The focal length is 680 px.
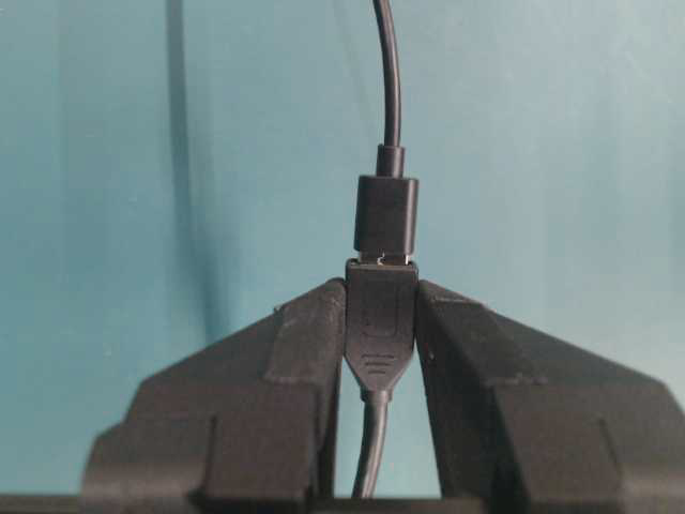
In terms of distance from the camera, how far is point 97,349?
0.185 m

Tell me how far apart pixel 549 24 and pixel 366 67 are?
0.066m

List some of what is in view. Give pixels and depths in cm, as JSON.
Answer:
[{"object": "USB plug", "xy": [386, 212], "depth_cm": 15.7}]

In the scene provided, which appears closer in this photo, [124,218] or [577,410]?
[577,410]

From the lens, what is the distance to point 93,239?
18.5cm

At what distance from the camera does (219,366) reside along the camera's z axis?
0.285ft

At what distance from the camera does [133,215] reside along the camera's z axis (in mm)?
187

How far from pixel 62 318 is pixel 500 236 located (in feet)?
0.440

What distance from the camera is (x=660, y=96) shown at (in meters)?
0.237

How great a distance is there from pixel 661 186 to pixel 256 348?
195mm

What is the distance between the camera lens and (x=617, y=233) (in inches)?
9.17

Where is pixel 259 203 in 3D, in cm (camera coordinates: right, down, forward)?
(-2.1, -1.4, 19.8)

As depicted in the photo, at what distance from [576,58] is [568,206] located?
0.162ft

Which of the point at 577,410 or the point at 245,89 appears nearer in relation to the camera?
the point at 577,410

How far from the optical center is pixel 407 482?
212 mm

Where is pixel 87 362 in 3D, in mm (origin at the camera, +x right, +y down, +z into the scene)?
(-66, 30, 184)

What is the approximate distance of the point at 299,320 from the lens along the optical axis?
10.9cm
